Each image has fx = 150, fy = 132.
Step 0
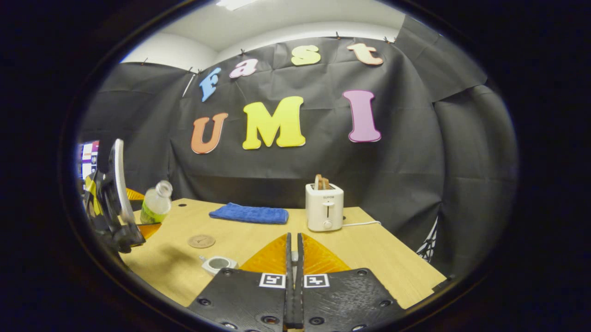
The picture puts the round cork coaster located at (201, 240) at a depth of 0.343m.
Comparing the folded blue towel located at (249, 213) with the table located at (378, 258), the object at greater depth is the folded blue towel.
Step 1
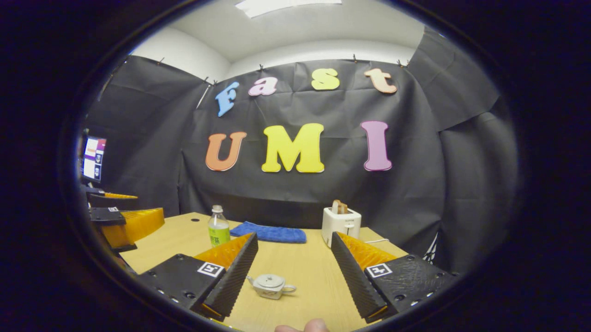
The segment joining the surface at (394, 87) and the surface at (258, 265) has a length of 1.311m.
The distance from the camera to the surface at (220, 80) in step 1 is 1.221m.
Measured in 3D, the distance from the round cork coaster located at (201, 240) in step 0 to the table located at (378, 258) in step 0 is 0.526m.
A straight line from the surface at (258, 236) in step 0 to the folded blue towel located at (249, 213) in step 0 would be 0.197m long.
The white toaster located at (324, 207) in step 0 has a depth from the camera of 0.470m.
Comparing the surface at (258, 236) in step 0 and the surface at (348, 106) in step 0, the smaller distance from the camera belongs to the surface at (258, 236) in step 0.
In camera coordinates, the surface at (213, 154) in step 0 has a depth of 0.807m.
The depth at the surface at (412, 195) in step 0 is 0.565m.
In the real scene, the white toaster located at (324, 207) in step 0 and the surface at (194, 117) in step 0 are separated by 1.143m, point to point.
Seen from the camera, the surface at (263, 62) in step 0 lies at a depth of 0.762m.
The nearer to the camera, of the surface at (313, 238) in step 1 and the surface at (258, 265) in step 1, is the surface at (258, 265) in step 1.
